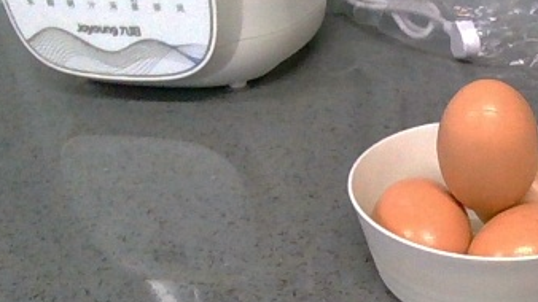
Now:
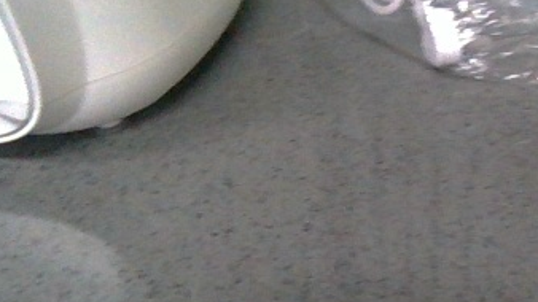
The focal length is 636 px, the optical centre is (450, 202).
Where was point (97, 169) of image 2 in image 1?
[235, 106]
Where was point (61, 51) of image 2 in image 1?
[231, 13]
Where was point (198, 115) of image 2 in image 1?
[298, 83]
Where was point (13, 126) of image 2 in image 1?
[192, 63]
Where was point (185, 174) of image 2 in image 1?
[297, 107]
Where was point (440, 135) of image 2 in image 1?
hidden
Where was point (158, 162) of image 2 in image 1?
[276, 103]
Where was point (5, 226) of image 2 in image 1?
[181, 129]
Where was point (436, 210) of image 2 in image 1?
hidden
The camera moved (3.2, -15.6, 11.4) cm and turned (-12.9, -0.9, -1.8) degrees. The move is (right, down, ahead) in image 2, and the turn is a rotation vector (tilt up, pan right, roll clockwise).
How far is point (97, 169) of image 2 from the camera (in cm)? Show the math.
Match in image 1: (235, 106)
Lens distortion: small
Corrected for the turn = (235, 106) rotated by (12.9, 0.9, 1.8) degrees = (238, -55)
Disparity in y = -55 − 169 = -224 px
Pixels from centre = -55 − 202 = -257 px
Depth = (focal length × move down − pixels from centre × move ahead) / disparity = (636 × (-15.6) − (-257) × 11.4) / (-224) = (-9921.6 − (-2929.8)) / (-224) = -6991.8 / (-224) = 31.2 cm
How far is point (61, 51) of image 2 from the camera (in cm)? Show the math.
Match in image 1: (231, 13)
Lens distortion: small
Corrected for the turn = (231, 13) rotated by (12.9, 0.9, 1.8) degrees = (230, -163)
Disparity in y = -163 − 51 = -214 px
Pixels from centre = -163 − 202 = -365 px
Depth = (focal length × move down − pixels from centre × move ahead) / disparity = (636 × (-15.6) − (-365) × 11.4) / (-214) = (-9921.6 − (-4161)) / (-214) = -5760.6 / (-214) = 26.9 cm
